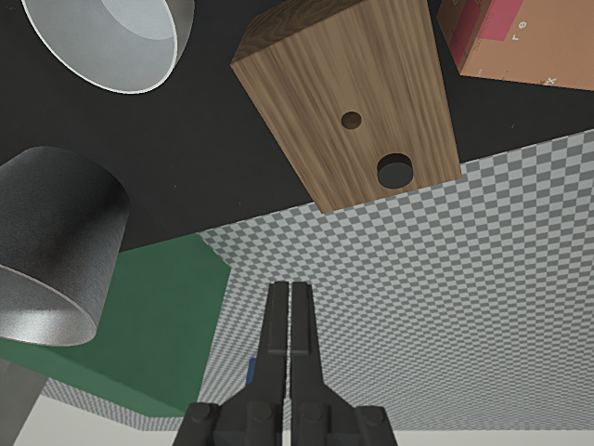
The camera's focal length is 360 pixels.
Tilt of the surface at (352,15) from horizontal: 0 degrees
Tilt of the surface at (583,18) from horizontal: 0 degrees
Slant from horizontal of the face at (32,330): 81 degrees
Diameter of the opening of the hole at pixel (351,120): 0.010 metres
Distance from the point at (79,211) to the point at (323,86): 0.189 metres
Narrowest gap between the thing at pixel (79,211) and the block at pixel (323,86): 0.152 metres
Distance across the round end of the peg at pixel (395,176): 0.018 metres
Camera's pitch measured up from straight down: 49 degrees
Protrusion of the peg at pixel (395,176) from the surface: 0.007 metres
